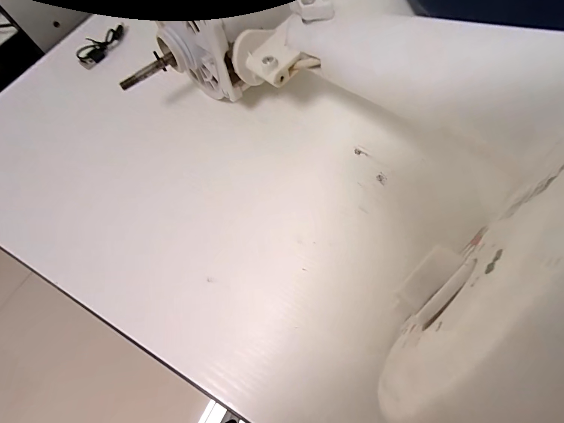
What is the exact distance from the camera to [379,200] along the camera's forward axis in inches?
9.67

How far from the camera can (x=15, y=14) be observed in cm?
33.2

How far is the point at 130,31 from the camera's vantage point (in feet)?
1.108

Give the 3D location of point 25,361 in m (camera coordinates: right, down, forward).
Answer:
(-0.843, 0.494, 0.919)

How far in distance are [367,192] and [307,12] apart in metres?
0.146

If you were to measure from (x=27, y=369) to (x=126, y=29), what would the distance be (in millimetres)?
1141

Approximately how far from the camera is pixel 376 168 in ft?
0.839

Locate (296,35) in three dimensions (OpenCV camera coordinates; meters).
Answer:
(0.011, -0.132, 0.210)

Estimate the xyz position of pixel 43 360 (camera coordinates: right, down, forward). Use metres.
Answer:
(-0.810, 0.506, 0.951)

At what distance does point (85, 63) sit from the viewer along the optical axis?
1.021ft

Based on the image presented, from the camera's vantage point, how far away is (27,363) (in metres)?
0.923

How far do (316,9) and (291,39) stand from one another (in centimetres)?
2.7

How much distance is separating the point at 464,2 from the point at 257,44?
20.1 centimetres

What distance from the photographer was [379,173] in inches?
9.98

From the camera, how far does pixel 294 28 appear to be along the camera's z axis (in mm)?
211

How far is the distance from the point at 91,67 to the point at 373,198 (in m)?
0.339

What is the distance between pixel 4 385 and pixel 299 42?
1.273m

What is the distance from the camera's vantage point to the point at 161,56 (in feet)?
0.813
